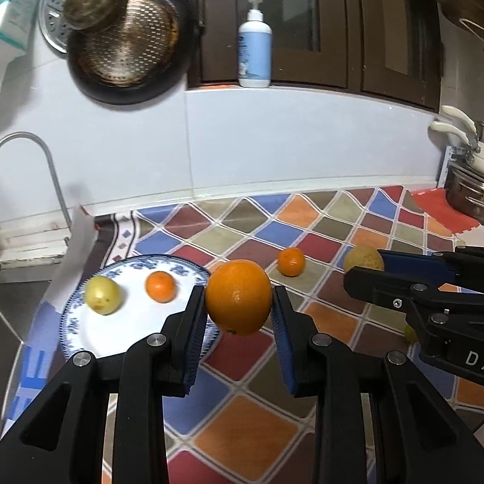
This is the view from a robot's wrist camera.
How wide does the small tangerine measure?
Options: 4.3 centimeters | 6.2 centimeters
4.3 centimeters
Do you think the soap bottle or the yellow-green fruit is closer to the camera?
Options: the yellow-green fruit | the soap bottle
the yellow-green fruit
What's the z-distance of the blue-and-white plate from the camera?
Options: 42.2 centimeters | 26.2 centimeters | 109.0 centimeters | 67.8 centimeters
26.2 centimeters
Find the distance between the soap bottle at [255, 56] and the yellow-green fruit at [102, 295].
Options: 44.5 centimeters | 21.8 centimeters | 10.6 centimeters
44.5 centimeters
